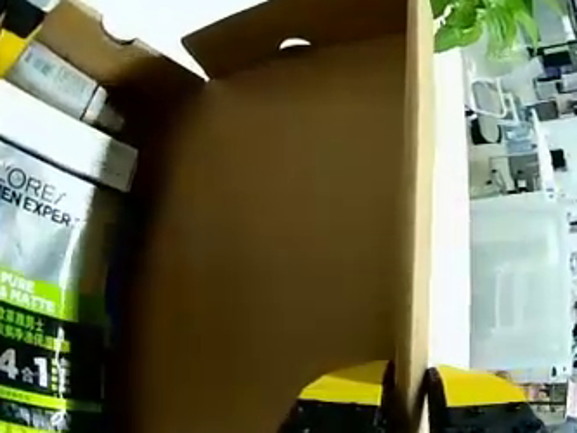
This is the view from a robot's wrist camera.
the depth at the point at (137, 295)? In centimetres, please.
roughly 22.1 centimetres
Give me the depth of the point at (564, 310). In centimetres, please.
roughly 75.6 centimetres
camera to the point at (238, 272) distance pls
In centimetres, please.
roughly 18.3 centimetres
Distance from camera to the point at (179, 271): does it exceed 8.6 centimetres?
yes
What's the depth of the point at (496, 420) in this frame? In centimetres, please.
roughly 6.5 centimetres
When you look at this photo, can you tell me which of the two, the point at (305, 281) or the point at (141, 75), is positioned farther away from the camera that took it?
the point at (141, 75)
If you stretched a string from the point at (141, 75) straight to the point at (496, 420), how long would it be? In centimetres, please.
roughly 27.6 centimetres
